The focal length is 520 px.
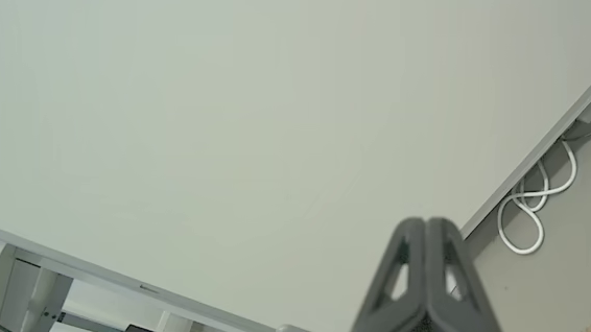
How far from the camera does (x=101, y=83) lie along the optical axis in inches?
30.94

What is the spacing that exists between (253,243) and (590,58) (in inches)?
24.39

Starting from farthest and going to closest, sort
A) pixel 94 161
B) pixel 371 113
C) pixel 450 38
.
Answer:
pixel 94 161 → pixel 371 113 → pixel 450 38

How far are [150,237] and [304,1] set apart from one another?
47.8 cm

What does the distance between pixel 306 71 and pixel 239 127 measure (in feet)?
0.444

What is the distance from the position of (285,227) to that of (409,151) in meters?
0.251

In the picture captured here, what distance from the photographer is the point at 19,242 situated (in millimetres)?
972

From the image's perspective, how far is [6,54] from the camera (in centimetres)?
78.2

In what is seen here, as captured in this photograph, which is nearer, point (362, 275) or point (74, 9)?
point (74, 9)

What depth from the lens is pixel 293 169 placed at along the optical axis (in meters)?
0.825

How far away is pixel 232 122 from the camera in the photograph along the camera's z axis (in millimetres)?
793

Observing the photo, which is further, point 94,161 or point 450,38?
point 94,161

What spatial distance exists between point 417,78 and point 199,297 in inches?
22.67

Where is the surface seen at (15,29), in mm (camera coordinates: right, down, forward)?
(-348, -171, 762)

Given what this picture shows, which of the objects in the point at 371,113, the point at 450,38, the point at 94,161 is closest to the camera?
the point at 450,38

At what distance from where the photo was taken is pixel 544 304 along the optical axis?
2.233ft

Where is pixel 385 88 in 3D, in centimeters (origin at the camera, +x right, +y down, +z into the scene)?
(12.7, -11.2, 73.3)

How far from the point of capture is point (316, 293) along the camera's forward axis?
0.971 metres

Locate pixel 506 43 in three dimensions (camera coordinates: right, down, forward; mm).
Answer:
(287, -173, 674)

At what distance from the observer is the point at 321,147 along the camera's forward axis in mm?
799

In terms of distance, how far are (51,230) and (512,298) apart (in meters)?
0.758

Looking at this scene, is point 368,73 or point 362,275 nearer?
point 368,73

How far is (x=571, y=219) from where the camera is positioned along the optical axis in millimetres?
708
